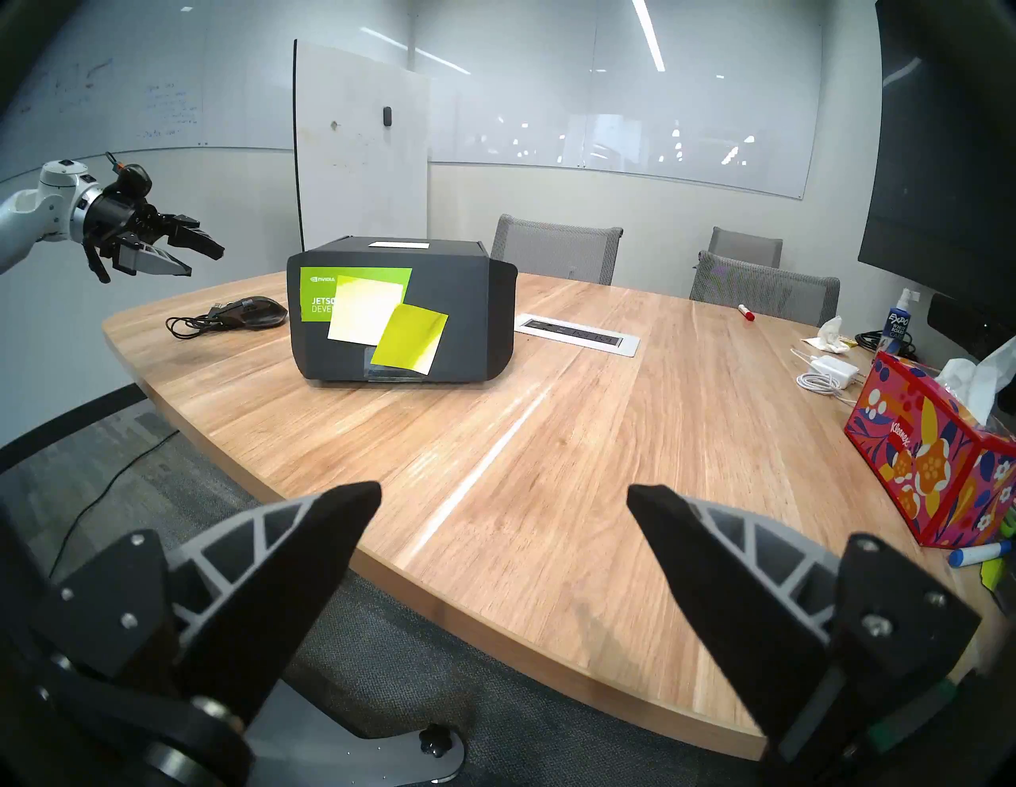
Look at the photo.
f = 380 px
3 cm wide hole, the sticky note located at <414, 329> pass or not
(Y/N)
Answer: N
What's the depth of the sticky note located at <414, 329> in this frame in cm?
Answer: 45.3
